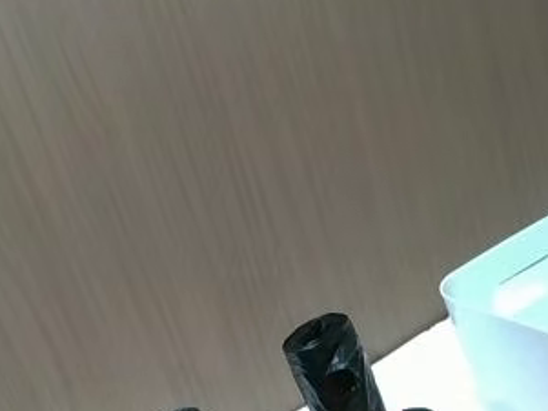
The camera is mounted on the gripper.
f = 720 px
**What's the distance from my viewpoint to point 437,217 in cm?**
Approx. 69.9 cm

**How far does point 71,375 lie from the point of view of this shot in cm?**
Approx. 53.5 cm

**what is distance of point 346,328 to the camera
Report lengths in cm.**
Approx. 41.3 cm

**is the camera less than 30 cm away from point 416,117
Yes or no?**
No

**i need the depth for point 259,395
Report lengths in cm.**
Approx. 62.2 cm

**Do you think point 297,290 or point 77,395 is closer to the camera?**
Point 77,395

